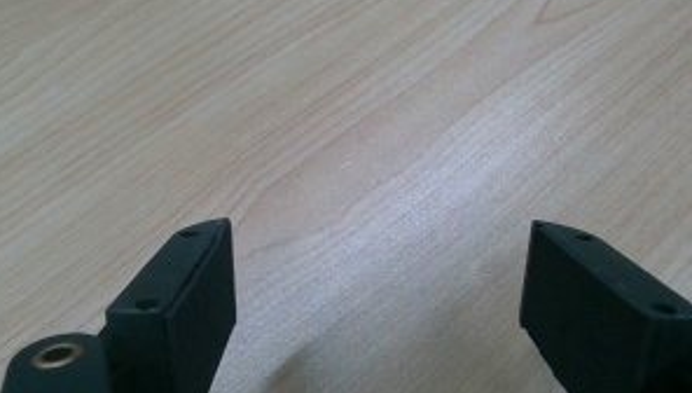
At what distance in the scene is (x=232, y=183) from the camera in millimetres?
147

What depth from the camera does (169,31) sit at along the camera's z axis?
0.189 meters

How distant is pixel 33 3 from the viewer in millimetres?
208

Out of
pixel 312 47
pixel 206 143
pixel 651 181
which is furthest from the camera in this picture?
pixel 312 47

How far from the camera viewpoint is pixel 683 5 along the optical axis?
0.561 ft

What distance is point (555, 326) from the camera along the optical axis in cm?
8.7

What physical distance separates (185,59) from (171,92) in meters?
0.016

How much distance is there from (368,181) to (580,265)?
0.235 ft

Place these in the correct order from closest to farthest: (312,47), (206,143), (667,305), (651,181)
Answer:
1. (667,305)
2. (651,181)
3. (206,143)
4. (312,47)

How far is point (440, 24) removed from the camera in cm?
17.7

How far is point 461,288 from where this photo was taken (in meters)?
0.123

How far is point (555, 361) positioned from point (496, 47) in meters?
0.110

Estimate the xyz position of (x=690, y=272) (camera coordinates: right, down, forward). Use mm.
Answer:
(81, 18, 120)

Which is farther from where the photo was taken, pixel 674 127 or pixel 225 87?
pixel 225 87

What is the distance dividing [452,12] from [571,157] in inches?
2.76

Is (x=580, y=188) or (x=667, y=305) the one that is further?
(x=580, y=188)

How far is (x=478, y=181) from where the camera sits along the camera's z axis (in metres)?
0.140

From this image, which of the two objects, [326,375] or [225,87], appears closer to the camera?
[326,375]

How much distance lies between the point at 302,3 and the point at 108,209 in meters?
0.102

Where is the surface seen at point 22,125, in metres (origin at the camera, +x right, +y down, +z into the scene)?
(-0.109, -0.024, 0.169)

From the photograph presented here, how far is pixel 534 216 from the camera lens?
0.132 meters

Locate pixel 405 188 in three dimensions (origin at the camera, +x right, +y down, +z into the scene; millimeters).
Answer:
(16, -2, 141)

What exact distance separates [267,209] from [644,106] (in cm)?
11.2
